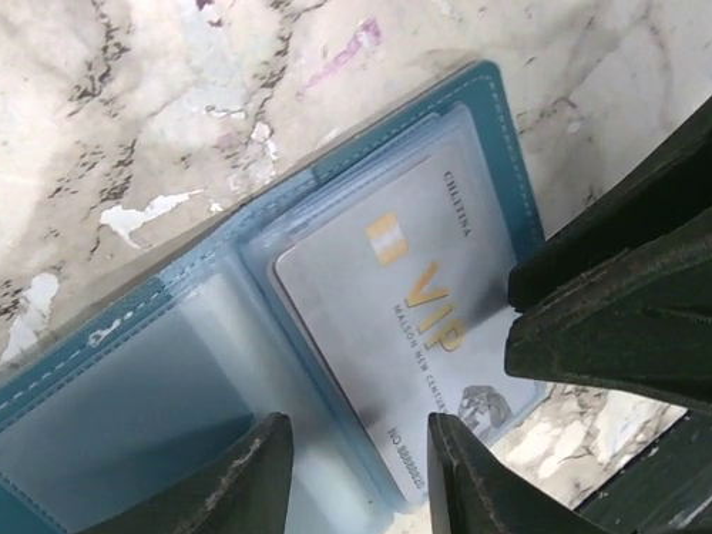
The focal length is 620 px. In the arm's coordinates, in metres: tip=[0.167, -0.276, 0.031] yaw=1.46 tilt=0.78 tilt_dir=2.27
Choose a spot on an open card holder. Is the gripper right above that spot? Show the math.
Open card holder: at (110, 413)
Going straight down, the gripper lands at: (341, 412)
Offset right in the picture: about -0.052 m
Offset up in the picture: about 0.011 m
Picture right, in the arm's axes = (cos(yaw), sin(yaw)) = (cos(1.46), sin(1.46)) = (0.111, 0.994)
Picture up, in the arm's axes = (-sin(yaw), cos(yaw)) = (-0.994, 0.111)
Move = offset right * picture right + offset up * picture up = -0.052 * (0.111, 0.994) + 0.011 * (-0.994, 0.111) = (-0.017, -0.050) m
New position = tip + move = (0.167, -0.276) + (-0.017, -0.050) = (0.150, -0.326) m
Length of the move = sqrt((-0.017)^2 + (-0.050)^2) = 0.053 m
Lined up (within 0.02 m)? 0.053 >= 0.02, so no
